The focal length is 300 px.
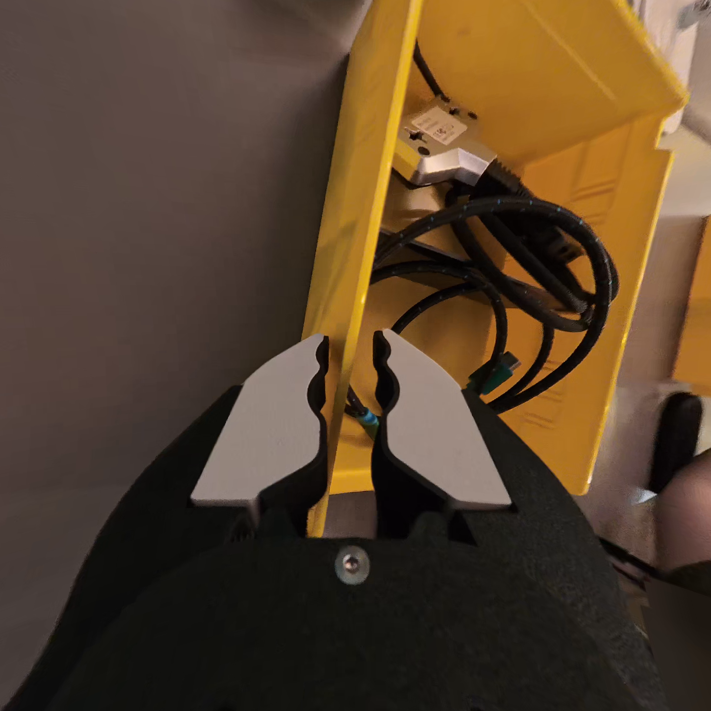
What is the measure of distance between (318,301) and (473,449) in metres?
0.124

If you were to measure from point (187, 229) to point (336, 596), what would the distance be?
190mm

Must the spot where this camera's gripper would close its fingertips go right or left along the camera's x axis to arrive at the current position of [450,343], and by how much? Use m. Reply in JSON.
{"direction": "right", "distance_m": 0.087}

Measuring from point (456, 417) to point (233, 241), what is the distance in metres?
0.167

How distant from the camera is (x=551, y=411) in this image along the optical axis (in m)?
0.235

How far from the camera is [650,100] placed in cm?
19.1

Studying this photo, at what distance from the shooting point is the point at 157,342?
0.173 metres

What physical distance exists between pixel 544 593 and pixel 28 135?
0.805ft

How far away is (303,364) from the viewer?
10.4cm

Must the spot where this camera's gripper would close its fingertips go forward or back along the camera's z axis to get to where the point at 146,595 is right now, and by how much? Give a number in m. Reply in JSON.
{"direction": "back", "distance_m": 0.098}

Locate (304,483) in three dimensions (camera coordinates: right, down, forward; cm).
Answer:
(-1.2, 3.0, 6.9)

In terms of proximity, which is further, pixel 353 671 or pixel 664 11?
pixel 664 11

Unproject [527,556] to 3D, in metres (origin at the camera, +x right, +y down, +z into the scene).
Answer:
(0.031, 0.037, 0.054)

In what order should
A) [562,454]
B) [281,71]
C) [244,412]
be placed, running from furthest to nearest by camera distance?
[562,454], [281,71], [244,412]

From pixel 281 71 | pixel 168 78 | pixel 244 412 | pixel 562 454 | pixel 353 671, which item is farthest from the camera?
pixel 562 454

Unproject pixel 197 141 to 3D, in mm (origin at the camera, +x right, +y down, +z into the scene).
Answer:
(-88, -119, 167)

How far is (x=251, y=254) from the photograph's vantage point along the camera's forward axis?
0.188 meters

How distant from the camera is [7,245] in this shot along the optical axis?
0.140 metres

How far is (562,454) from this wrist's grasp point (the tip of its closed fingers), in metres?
0.198

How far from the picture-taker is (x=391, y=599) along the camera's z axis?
0.045 meters

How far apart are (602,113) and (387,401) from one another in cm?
26.0

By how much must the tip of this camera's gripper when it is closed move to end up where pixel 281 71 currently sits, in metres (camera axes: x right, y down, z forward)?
(-0.043, -0.163, 0.036)

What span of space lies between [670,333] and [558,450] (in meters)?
0.440

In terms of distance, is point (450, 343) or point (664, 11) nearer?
point (450, 343)

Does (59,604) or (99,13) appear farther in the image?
(59,604)

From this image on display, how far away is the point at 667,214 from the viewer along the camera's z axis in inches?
16.28

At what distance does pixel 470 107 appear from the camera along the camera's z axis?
0.215 metres
